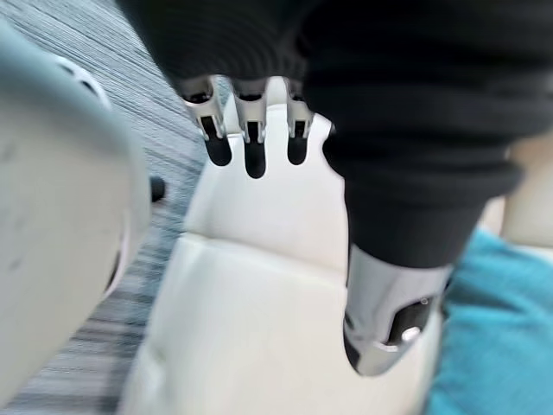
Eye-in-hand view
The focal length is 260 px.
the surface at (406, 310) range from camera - 7.3 cm.
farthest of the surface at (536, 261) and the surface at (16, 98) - The surface at (536, 261).
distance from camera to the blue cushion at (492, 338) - 32.0 cm.
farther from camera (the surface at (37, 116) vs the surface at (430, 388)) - The surface at (430, 388).
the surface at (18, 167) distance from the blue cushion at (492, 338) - 48.0 cm.
